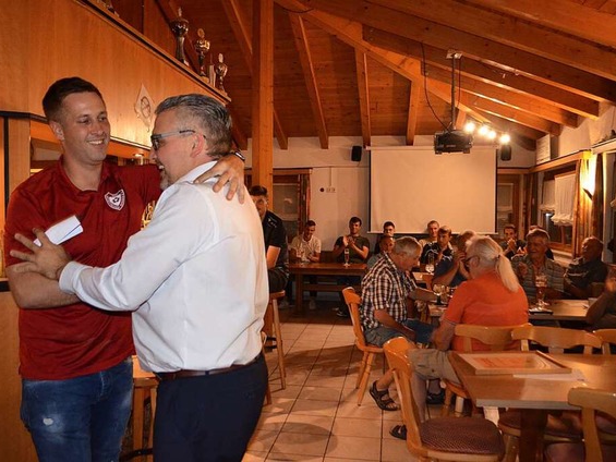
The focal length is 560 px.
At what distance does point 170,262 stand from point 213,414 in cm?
38

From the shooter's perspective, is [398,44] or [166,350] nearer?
[166,350]

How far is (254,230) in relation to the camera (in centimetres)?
144

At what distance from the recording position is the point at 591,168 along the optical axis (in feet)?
22.2

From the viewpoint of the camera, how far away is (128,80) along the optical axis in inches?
148

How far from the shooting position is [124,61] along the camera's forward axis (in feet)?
12.1

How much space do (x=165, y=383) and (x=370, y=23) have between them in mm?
5794

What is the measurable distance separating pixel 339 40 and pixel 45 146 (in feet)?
14.4

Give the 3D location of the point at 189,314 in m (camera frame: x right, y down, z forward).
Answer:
(-0.27, 0.19, 1.27)

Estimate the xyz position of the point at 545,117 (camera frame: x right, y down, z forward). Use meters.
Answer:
(3.17, -1.52, 7.55)

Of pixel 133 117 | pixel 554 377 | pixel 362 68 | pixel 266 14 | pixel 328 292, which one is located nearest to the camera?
pixel 554 377

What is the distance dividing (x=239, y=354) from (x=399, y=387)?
136 centimetres

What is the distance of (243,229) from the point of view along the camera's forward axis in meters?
1.37

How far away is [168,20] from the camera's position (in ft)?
23.8

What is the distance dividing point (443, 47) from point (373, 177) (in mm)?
3993

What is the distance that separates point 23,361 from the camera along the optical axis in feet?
5.21

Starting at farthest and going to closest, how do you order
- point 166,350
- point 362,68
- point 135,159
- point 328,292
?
1. point 328,292
2. point 362,68
3. point 135,159
4. point 166,350

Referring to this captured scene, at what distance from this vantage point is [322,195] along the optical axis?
10.2 meters

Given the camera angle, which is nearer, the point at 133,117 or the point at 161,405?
the point at 161,405

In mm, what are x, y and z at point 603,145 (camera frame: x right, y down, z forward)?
(3295, -956, 6331)

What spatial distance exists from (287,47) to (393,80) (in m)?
1.72

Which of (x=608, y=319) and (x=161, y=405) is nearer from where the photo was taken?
(x=161, y=405)

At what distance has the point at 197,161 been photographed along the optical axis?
1.41 metres
